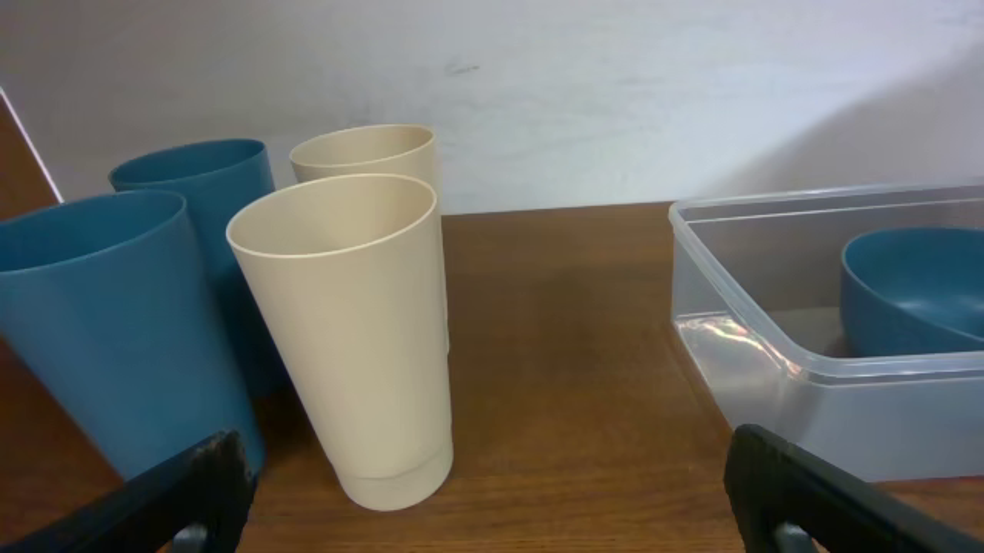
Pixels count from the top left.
**Question:** Do you know how far the fingertips are from the blue cup at pixel (111, 323)?
Options: 199 millimeters | 95 millimeters
**Answer:** 199 millimeters

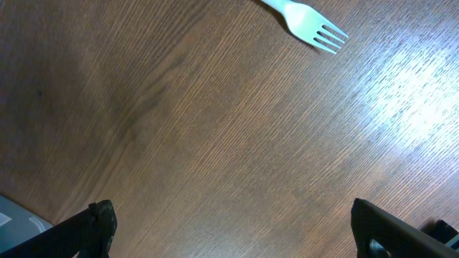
**Question:** Do you know how far the fingertips are from the white plastic fork?
Options: 58 millimeters | 33 millimeters | 183 millimeters | 103 millimeters
**Answer:** 183 millimeters

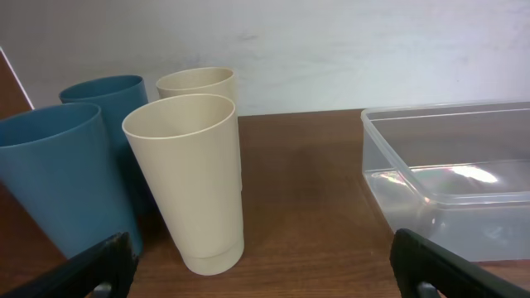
**Question:** Do you know how far the fingertips are from the blue cup at pixel (60, 175)?
Options: 199 millimeters | 403 millimeters
**Answer:** 199 millimeters

